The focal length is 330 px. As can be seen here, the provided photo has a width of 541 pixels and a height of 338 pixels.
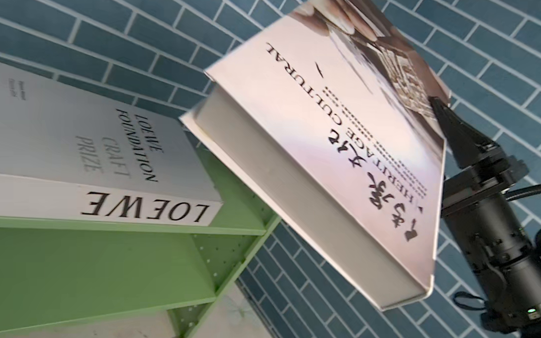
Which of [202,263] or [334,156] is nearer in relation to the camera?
[334,156]

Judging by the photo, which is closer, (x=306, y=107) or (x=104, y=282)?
(x=306, y=107)

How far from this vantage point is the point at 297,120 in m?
0.184

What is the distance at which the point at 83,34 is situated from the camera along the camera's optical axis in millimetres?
480

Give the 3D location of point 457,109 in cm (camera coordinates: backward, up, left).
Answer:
(-64.1, 10.8, -37.0)

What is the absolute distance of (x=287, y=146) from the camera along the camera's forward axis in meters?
0.171

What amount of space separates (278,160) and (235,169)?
0.089 feet

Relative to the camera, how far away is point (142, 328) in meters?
0.598

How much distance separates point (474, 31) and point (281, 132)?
0.647 meters

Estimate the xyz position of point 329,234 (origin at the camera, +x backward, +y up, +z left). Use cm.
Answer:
(-19.3, -3.7, -3.5)

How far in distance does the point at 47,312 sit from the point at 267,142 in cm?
38.2

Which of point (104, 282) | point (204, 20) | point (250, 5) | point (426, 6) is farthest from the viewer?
point (426, 6)

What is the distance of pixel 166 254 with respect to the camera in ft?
1.908

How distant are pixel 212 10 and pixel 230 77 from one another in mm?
471

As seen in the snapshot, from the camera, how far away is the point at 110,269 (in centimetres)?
49.4

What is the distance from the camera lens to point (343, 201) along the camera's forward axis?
0.573 ft

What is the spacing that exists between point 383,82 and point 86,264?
45.1 cm

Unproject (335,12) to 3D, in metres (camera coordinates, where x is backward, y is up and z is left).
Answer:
(-0.276, 0.121, -0.054)

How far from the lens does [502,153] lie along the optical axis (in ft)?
0.867

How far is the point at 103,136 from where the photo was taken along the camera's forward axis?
1.245 feet

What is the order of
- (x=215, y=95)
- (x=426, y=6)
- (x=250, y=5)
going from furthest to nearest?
(x=426, y=6), (x=250, y=5), (x=215, y=95)

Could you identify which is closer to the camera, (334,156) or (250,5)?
(334,156)

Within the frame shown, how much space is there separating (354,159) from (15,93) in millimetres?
344
